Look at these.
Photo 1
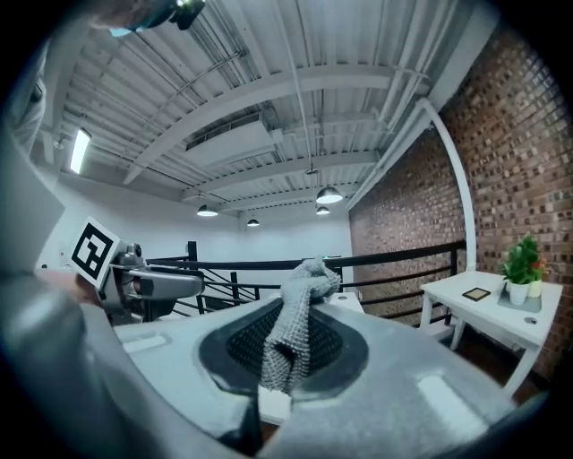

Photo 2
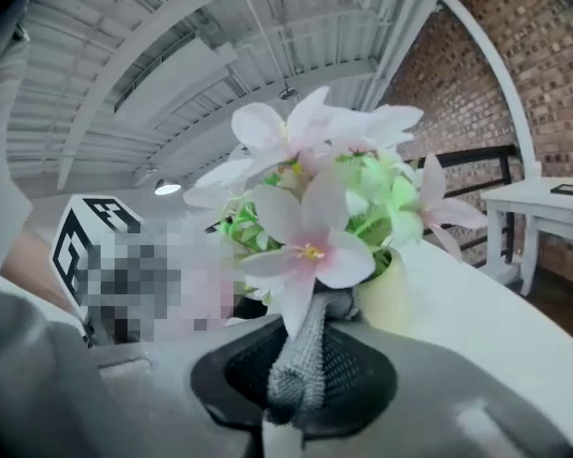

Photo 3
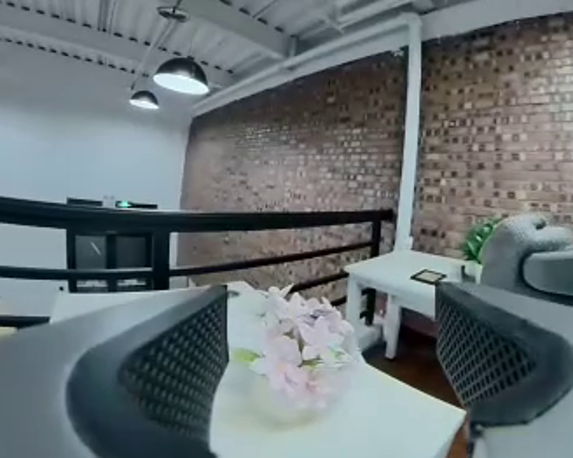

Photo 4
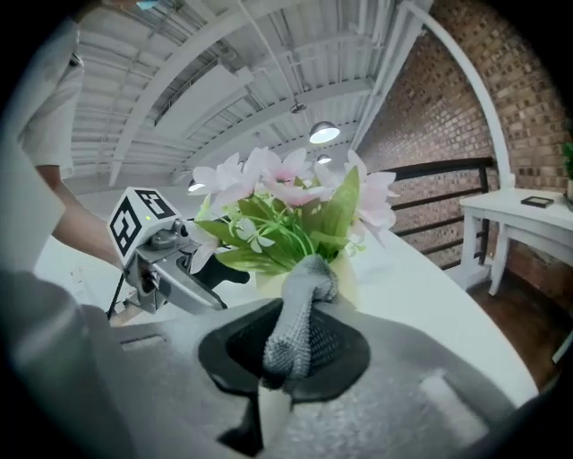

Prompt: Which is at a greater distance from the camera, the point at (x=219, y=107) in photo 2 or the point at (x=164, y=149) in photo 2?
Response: The point at (x=164, y=149) in photo 2

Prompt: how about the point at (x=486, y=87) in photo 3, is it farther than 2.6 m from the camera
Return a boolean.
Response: False

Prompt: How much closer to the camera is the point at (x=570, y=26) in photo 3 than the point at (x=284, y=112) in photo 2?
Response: 2.55 m

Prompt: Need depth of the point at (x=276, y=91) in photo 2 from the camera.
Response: 2.21 m

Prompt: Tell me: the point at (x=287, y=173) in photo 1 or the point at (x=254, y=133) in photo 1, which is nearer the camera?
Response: The point at (x=254, y=133) in photo 1

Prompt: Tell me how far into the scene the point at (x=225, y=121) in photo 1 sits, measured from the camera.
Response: 1.63 m

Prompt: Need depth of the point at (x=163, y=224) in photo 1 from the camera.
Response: 3.12 m

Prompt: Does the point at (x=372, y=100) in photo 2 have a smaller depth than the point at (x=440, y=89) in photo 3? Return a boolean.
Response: False

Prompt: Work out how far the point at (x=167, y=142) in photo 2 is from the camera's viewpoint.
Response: 2.80 m

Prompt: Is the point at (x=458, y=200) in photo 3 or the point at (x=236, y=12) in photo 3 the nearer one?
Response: The point at (x=458, y=200) in photo 3

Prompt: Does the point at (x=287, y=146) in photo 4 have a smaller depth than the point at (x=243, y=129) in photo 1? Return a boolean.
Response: False

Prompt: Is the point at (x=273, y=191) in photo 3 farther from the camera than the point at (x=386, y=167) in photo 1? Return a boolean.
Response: True

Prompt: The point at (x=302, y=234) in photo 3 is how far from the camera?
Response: 2.84 m

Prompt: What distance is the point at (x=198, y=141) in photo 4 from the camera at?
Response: 2.50 m

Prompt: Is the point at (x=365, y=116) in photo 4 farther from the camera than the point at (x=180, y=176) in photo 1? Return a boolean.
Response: False

